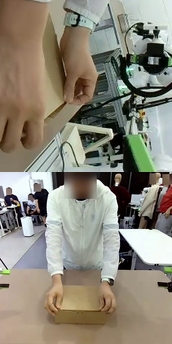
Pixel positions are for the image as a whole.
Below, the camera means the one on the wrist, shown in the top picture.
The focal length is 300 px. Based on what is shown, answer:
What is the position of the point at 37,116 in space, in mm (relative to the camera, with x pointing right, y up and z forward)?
(-59, -38, 362)

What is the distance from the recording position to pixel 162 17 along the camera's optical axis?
400.2 centimetres

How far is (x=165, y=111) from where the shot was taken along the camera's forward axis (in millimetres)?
2777

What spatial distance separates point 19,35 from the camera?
0.33 meters

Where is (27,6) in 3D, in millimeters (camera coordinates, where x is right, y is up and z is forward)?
(-64, 89, 321)

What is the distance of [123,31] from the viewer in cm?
259.2

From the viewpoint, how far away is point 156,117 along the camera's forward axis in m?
2.79

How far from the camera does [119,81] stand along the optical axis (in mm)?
2651

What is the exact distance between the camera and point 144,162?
0.400 feet

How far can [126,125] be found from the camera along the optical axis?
269.5 centimetres

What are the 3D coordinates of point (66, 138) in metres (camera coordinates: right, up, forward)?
(-0.084, -0.238, 1.308)

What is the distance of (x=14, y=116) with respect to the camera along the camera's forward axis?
13.76 inches
